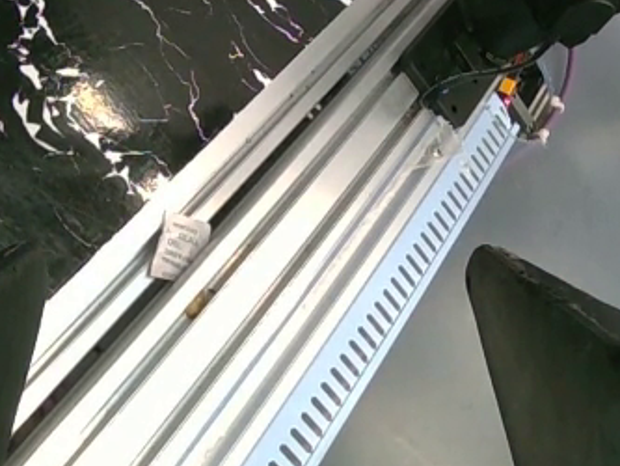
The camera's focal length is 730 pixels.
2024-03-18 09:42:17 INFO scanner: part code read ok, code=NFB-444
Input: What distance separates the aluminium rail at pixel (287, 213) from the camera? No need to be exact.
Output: 17 inches
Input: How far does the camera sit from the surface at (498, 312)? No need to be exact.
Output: 5 inches
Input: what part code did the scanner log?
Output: the scanner logged part code NFB-444.
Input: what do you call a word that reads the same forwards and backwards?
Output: it's called a palindrome, like 'level'.
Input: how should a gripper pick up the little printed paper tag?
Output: pinch it gently by a free edge and lift slowly so it doesn't tear or slip into the groove.
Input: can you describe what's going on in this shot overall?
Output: long silvery metal rails run diagonally across the view, with a light blue slotted strip along one side and some dark machinery and cables at the top right. a small printed paper tag rests on the rails, and there's a shiny black marble-patterned surface at the upper left. dark gripper fingers show at the left and right edges.
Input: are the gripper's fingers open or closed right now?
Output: they're open, with a wide gap between them.
